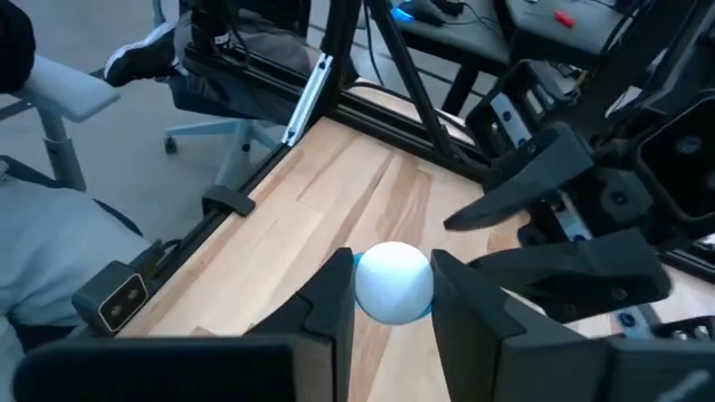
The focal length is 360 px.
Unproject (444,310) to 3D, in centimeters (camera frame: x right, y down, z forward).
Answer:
(2.1, 2.6, 8.7)

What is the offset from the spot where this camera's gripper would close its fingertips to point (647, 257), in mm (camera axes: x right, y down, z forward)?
(111, 5, 42)

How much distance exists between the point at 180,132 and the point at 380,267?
167.6 cm

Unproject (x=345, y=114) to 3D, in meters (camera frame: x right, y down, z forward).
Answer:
(-0.021, -0.151, 0.625)

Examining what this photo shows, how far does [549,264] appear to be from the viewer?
0.499ft

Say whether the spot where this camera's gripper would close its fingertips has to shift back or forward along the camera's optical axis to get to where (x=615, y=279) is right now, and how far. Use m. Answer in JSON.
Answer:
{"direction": "forward", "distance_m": 0.046}

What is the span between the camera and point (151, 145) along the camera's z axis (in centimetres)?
155.8

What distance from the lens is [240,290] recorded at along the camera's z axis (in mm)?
380

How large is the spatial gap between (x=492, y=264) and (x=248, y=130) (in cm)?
156.2

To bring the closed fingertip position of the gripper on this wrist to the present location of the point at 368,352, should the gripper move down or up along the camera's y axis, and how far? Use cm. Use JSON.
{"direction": "down", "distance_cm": 13.4}

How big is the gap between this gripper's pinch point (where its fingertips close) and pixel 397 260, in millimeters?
14

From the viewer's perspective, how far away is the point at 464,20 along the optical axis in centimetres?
95.9

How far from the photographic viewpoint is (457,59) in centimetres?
89.7

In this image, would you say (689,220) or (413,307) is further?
(689,220)

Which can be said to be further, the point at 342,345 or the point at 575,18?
the point at 575,18

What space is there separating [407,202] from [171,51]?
99.3 centimetres

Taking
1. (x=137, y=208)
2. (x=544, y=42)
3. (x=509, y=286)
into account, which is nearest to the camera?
(x=509, y=286)

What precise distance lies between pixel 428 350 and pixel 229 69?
56.0 centimetres

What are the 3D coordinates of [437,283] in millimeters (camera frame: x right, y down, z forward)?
(20, 20, 92)

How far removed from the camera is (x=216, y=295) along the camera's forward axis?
1.214 feet

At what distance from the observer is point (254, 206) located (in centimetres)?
45.4

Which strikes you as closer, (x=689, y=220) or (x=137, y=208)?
(x=689, y=220)

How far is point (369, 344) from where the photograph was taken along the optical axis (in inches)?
14.69

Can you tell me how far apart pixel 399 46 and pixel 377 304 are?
19.34 inches

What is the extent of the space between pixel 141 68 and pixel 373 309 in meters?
1.28

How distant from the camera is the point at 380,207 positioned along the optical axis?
1.686 feet

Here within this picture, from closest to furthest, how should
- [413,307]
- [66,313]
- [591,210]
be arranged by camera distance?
[413,307] → [591,210] → [66,313]
